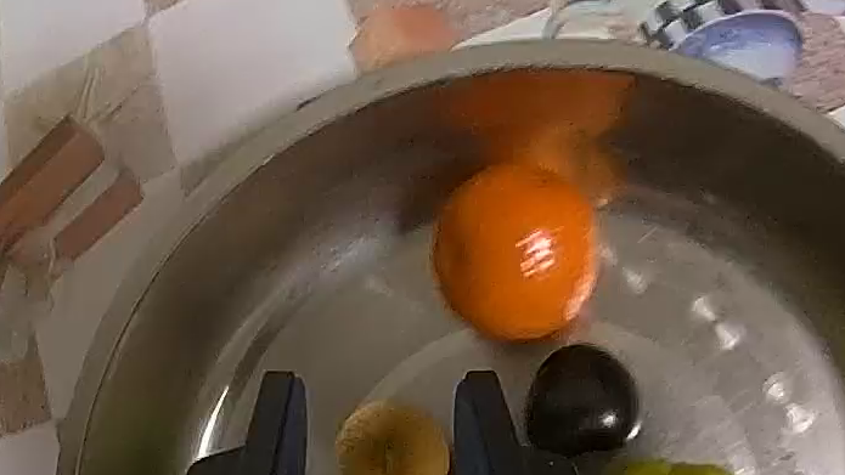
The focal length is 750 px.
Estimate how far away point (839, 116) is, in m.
0.174
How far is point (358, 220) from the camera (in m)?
0.198
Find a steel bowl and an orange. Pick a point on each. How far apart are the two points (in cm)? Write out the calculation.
Steel bowl: at (803, 331), depth ≈ 16.2 cm
Orange: at (512, 231), depth ≈ 15.7 cm
Offset in the image plane ≈ 8.1 cm
Depth offset = 16.2 - 15.7 = 0.5 cm
Total distance = sqrt(offset in the image plane^2 + depth offset^2) = sqrt(8.1^2 + 0.5^2) = 8.1 cm
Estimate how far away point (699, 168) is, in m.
0.171
